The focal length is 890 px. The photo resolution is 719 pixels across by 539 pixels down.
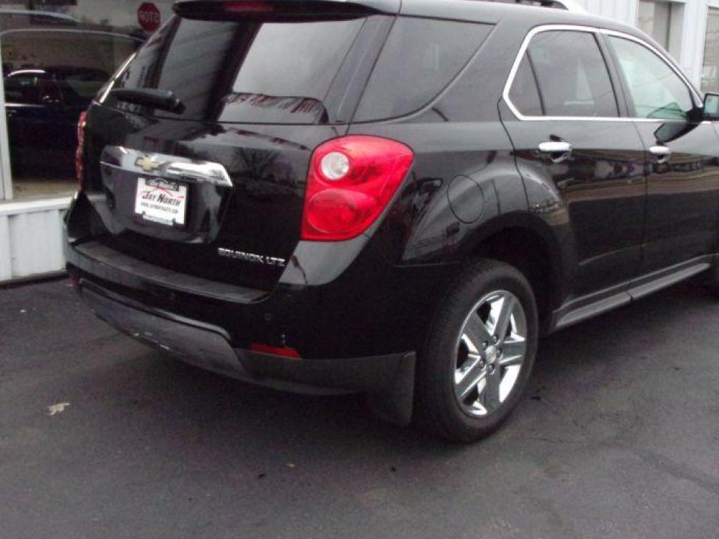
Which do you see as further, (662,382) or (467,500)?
(662,382)

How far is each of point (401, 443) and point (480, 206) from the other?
1.09 m

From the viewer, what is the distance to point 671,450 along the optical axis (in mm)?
3767

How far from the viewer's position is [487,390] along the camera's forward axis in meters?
3.78

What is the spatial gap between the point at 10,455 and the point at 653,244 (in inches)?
130

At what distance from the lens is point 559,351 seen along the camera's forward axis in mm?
4998

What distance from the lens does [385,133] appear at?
126 inches

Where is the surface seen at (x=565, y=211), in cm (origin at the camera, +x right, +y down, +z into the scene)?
(93, -26, 396)

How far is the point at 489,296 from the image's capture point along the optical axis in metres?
3.65

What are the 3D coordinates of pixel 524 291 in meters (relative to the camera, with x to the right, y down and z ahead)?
(0.71, 0.10, 3.83)

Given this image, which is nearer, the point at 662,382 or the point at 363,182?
the point at 363,182

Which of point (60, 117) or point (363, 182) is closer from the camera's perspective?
point (363, 182)

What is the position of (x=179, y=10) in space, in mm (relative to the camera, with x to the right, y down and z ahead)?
(-778, -1126, 3919)

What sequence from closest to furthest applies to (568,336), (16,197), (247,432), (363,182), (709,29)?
1. (363,182)
2. (247,432)
3. (568,336)
4. (16,197)
5. (709,29)

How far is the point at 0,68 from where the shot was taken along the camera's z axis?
244 inches

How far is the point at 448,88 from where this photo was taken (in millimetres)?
3524

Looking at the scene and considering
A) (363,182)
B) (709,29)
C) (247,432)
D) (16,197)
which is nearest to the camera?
(363,182)

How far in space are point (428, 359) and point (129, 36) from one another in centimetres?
478

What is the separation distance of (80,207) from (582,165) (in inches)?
89.2

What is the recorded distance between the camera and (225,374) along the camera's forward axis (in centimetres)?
334

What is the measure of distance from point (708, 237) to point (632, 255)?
1030 mm

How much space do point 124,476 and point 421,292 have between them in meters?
1.37

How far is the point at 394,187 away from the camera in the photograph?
316cm
